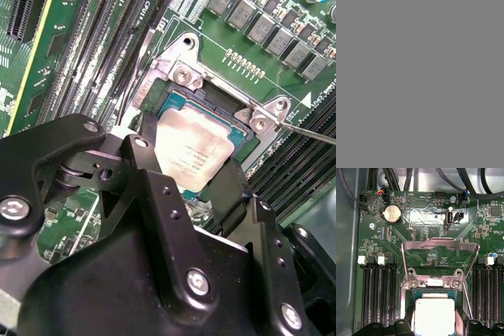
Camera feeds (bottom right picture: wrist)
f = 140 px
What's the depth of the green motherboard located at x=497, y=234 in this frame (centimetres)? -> Around 16.1 cm
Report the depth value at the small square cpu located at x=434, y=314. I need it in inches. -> Around 5.7 in
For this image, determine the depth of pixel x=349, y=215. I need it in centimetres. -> Around 15.2 cm
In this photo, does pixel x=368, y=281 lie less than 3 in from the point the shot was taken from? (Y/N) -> N
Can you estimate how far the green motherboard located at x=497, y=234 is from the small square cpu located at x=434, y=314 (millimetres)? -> Around 117 mm
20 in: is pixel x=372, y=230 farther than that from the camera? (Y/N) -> N
